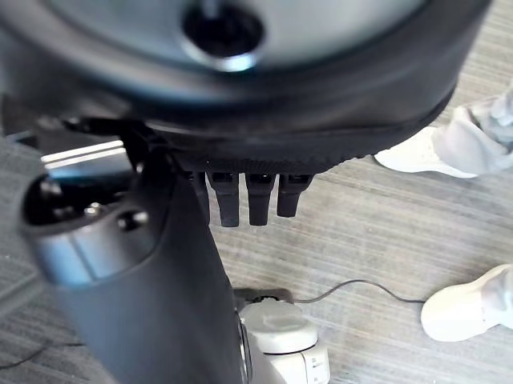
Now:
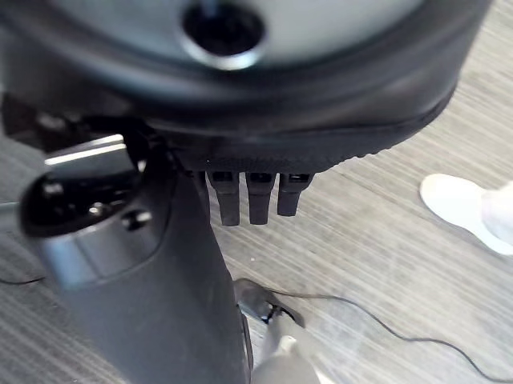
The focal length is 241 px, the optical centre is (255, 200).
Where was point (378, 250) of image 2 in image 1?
[350, 239]
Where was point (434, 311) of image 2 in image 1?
[413, 283]
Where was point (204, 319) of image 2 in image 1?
on the gripper
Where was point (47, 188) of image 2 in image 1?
on the gripper
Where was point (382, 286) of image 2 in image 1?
[361, 272]
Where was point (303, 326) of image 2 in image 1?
hidden
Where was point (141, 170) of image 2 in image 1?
on the gripper
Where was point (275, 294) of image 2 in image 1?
hidden
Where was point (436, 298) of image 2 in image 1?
[413, 270]
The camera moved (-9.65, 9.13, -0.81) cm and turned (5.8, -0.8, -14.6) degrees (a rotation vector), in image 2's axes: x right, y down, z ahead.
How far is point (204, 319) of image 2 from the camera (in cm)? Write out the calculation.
In image 1: it moves with the camera, so can't triangulate
Depth by eye ≈ 7.2 cm
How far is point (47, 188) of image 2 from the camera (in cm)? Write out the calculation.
In image 1: it moves with the camera, so can't triangulate
Depth by eye ≈ 5.5 cm
